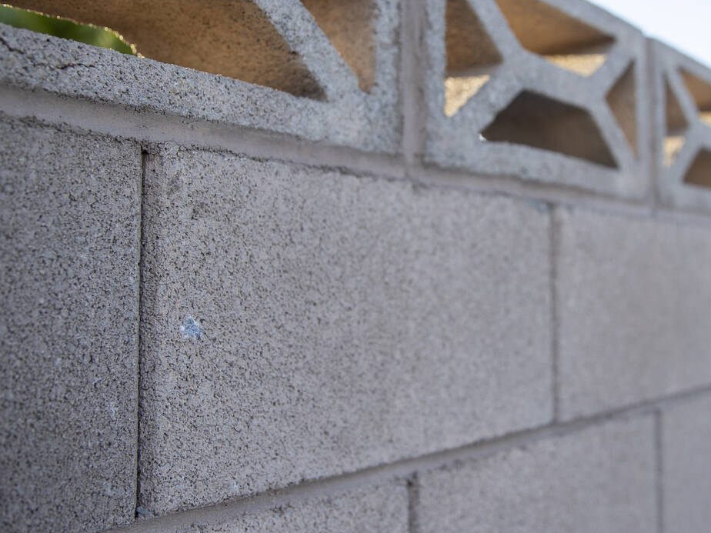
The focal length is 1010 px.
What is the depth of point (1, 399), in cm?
54.2
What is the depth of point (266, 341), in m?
0.639
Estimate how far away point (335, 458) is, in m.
0.674
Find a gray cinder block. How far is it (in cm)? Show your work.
Location: (328, 324)
Edges: (143, 344), (548, 300)
Size in pixels = √((548 - 143)² + (344 - 300)²) = 407 px
Physical size ≈ 27.0 cm
Distance from the camera = focal length · physical size / size in pixels = 1010 · 27.0 / 407 = 67.0 cm
